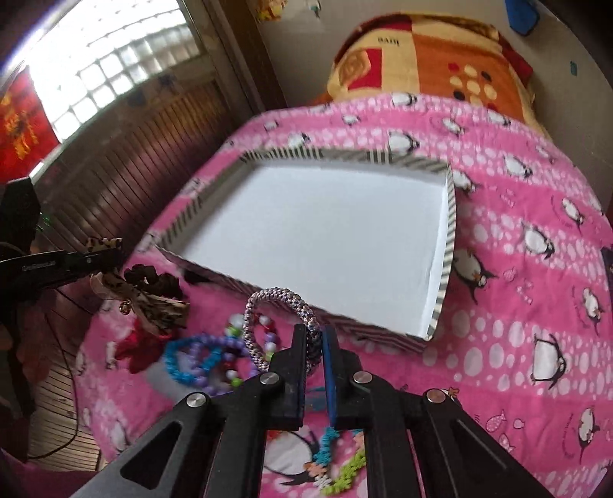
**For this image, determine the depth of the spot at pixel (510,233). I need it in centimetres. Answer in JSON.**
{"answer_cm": 19.3}

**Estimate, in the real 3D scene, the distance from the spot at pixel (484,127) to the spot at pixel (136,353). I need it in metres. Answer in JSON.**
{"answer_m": 0.603}

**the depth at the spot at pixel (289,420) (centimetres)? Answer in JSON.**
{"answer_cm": 6.1}

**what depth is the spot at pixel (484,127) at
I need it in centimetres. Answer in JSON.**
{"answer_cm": 26.9}

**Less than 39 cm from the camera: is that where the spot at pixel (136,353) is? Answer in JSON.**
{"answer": true}

